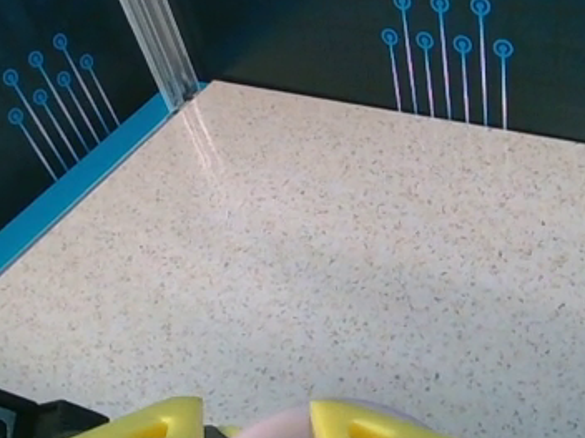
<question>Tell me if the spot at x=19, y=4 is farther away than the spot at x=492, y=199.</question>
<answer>Yes.</answer>
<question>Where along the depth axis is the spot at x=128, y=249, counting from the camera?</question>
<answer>Approx. 62.7 centimeters.</answer>
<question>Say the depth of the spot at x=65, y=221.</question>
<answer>Approx. 68.6 centimeters.</answer>
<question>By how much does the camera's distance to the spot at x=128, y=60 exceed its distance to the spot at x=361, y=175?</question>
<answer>Approx. 17.7 centimeters.</answer>
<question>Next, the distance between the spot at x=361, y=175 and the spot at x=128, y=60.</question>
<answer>Approx. 36.1 centimeters.</answer>
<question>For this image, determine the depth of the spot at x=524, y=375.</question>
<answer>Approx. 44.3 centimeters.</answer>
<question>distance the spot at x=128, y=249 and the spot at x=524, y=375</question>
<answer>Approx. 37.0 centimeters.</answer>
